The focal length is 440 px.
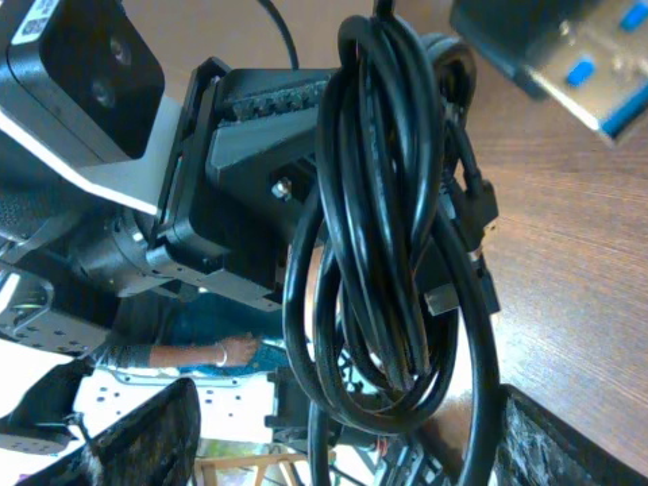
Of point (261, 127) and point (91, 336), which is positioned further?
point (91, 336)

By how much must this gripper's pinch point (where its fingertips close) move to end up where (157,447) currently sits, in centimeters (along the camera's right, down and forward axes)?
(-3.3, 0.0, -1.9)

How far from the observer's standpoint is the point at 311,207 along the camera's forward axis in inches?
4.47

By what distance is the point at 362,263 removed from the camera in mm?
98

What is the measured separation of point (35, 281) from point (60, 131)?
0.113m

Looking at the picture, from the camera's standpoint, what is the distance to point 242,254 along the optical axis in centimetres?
16.0

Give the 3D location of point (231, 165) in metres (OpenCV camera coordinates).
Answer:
(-0.030, -0.026, 0.147)

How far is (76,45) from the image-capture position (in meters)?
0.122

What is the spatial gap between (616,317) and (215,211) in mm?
340

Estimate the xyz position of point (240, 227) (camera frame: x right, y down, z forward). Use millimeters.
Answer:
(-30, -6, 160)

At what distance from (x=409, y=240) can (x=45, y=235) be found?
173 millimetres

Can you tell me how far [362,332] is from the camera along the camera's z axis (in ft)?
0.368

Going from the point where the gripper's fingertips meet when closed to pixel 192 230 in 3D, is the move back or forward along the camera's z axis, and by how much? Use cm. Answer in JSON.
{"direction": "forward", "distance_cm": 4.9}

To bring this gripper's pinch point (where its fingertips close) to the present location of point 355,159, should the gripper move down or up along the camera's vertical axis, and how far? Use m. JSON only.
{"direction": "up", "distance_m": 0.054}

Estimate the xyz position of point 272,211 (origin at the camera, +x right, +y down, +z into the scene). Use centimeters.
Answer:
(-1.9, -1.2, 16.5)

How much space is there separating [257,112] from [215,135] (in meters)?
0.017

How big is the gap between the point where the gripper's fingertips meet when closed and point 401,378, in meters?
0.022

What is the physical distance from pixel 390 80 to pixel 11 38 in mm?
98

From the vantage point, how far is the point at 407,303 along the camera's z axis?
3.91 inches

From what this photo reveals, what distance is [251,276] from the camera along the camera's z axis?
16.5cm

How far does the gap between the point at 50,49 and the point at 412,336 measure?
0.116 m

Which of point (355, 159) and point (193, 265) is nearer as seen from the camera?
point (355, 159)

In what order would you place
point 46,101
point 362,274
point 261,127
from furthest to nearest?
point 261,127, point 46,101, point 362,274

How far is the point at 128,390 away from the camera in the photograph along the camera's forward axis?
455 millimetres

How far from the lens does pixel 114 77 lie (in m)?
0.135

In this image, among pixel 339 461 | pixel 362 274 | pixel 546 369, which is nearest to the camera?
pixel 362 274

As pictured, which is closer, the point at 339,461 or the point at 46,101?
the point at 46,101
